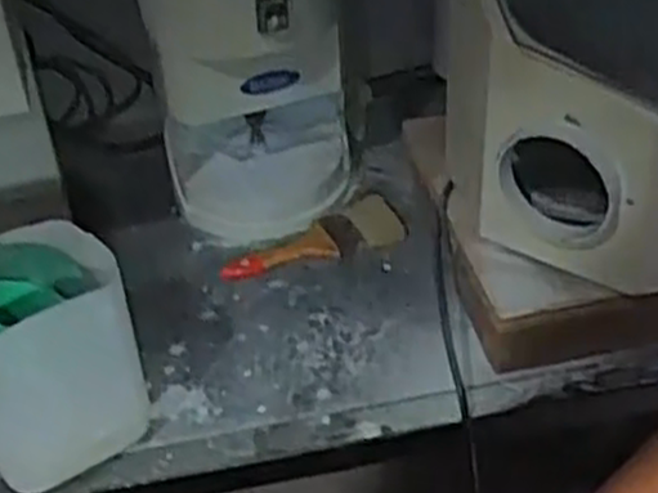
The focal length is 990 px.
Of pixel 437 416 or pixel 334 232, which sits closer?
pixel 437 416

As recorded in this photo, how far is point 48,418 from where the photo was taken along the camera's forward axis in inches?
31.56

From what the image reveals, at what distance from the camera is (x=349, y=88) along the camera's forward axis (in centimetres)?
123.6

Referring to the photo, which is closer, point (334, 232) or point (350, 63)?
point (334, 232)

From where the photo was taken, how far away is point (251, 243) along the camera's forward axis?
107.2 centimetres

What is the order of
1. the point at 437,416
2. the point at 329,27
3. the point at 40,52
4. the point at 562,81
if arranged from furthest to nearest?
1. the point at 40,52
2. the point at 329,27
3. the point at 437,416
4. the point at 562,81

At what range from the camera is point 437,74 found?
41.73 inches

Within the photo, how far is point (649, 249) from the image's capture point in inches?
33.25

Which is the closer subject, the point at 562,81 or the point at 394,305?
the point at 562,81

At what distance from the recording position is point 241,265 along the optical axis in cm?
103.1

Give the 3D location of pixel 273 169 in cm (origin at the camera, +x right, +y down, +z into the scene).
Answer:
(-6.2, -8.7, 111.4)

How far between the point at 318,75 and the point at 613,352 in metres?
0.40

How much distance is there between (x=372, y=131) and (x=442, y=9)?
0.520ft

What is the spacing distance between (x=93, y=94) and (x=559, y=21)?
55.7 centimetres

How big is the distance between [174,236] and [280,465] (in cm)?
32.2

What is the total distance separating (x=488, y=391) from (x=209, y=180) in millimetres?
389

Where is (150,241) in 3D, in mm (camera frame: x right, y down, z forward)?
(-193, -6, 1059)

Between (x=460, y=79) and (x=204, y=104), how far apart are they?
0.26m

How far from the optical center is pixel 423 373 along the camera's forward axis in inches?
35.88

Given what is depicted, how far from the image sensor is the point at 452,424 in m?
0.86

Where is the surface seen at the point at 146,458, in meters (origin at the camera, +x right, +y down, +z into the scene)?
(-0.159, 0.185, 0.852)

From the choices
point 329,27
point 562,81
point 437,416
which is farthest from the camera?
point 329,27

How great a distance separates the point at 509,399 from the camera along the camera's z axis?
2.921 feet
